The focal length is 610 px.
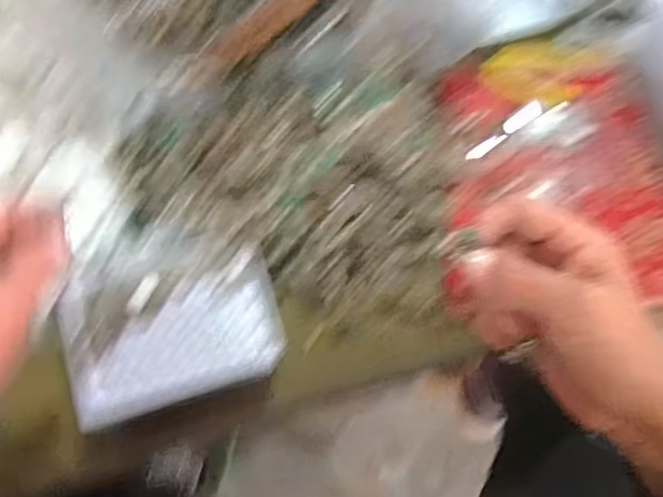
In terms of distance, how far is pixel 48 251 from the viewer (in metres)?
0.307

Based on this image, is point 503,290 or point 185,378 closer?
point 503,290

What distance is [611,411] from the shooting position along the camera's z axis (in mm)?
291

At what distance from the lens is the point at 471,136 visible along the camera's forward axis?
1.556 feet

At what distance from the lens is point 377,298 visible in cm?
44.4

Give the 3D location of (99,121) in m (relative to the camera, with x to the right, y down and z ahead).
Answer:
(-0.173, -0.095, 0.451)

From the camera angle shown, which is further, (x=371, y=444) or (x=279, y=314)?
(x=371, y=444)

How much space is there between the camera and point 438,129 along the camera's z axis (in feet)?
1.535

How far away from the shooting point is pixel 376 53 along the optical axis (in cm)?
44.7

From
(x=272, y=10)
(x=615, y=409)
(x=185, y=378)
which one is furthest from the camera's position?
(x=272, y=10)

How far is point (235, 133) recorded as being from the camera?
1.495ft

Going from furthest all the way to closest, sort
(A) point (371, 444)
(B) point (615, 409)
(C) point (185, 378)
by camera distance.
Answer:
(A) point (371, 444)
(C) point (185, 378)
(B) point (615, 409)

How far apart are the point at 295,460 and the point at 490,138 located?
68.4cm

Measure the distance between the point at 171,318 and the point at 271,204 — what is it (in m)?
0.105

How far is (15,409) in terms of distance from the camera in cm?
40.2

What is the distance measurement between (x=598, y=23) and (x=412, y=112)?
19.6cm

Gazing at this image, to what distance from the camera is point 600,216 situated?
1.504ft

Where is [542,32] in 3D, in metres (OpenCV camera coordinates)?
(0.178, -0.182, 0.518)

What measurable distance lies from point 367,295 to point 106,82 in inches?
9.87

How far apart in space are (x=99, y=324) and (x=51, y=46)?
208 millimetres

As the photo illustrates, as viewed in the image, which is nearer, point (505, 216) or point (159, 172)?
point (505, 216)

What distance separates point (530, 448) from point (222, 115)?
38.7 centimetres

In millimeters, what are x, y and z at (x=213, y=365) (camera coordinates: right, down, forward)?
(-80, 79, 414)
